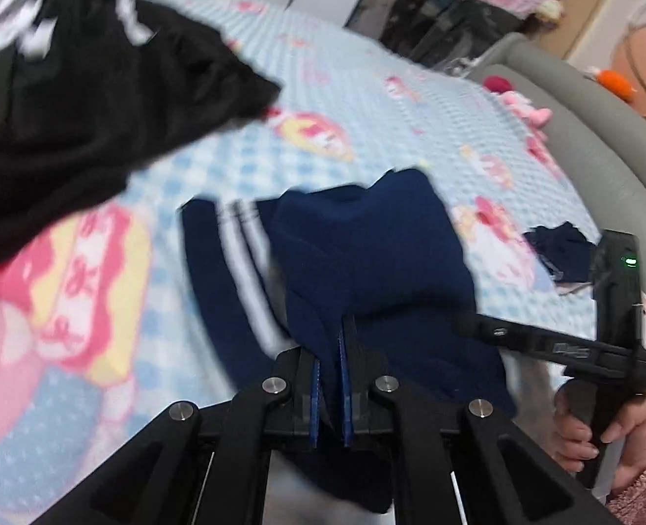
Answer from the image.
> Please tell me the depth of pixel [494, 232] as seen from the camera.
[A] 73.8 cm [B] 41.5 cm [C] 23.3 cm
B
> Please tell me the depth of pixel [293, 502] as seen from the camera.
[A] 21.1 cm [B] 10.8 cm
B
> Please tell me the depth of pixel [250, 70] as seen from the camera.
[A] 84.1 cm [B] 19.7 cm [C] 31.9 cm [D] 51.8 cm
C
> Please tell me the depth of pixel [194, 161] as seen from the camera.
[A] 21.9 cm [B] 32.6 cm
A
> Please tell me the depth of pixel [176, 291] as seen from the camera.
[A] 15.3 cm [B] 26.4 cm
A
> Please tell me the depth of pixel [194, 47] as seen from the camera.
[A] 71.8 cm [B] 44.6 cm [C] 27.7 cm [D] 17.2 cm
C
